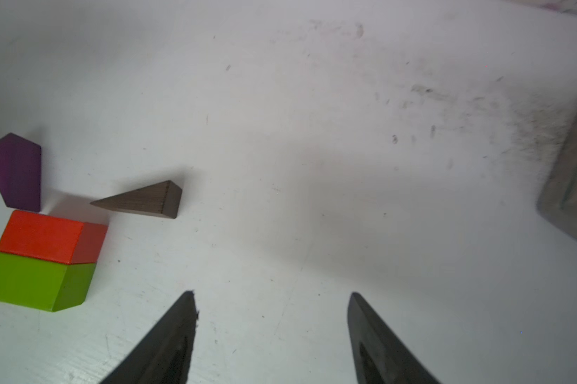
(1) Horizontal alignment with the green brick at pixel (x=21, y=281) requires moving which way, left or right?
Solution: Left
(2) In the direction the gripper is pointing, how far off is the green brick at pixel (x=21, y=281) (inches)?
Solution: About 2.2in
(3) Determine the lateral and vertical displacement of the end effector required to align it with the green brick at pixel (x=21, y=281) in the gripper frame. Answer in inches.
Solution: Left by 7.1in, down by 2.2in
